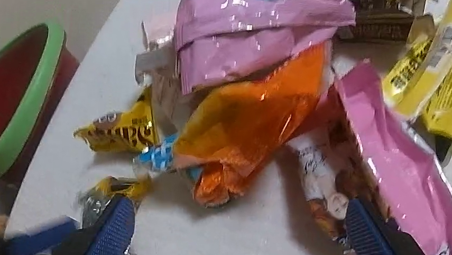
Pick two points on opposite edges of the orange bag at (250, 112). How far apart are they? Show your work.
True size ≈ 4.4 cm
Endpoints: (220, 87), (284, 141)
Size in the image = √((284 - 220)² + (141 - 87)²) = 84 px
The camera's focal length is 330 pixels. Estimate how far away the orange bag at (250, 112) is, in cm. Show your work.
Distance from the camera = focal length · true size / size in the image = 330 · 4.4 / 84 = 17.3 cm
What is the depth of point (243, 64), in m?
0.180
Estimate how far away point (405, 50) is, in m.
0.226
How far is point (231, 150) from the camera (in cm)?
17.5
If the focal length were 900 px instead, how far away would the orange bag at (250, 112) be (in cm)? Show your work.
Distance from the camera = focal length · true size / size in the image = 900 · 4.4 / 84 = 47.1 cm
